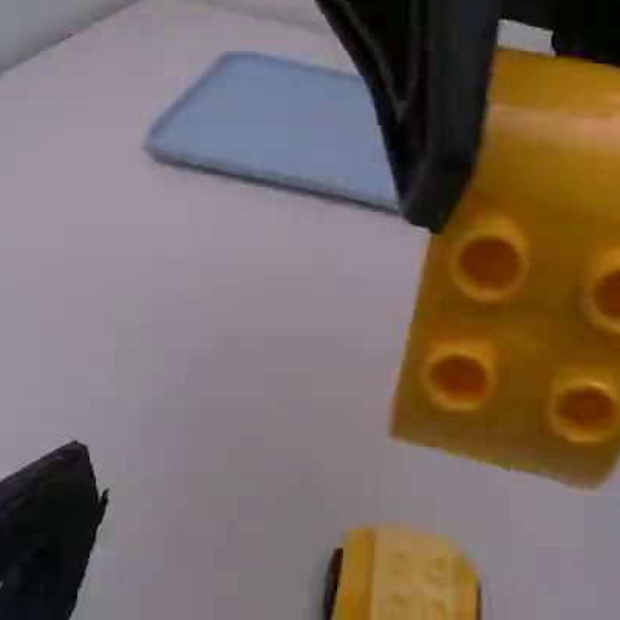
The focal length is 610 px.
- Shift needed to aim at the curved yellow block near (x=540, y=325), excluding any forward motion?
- 19mm to the right, then 34mm up
